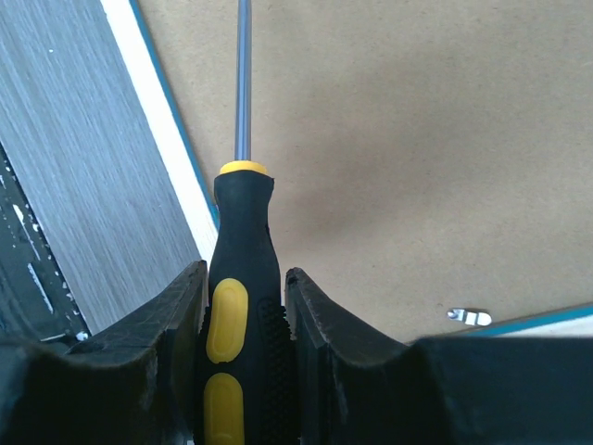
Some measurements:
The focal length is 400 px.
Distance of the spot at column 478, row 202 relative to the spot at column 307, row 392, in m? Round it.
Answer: I get 0.17 metres.
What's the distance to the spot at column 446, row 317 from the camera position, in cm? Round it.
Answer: Roughly 25 centimetres.
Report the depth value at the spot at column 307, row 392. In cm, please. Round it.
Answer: About 9 centimetres.
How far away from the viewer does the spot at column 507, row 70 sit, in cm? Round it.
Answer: Close to 21 centimetres.
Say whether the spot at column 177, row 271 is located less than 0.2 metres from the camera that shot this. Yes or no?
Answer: no
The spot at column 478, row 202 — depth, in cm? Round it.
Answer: The camera is 23 centimetres from the spot at column 478, row 202.
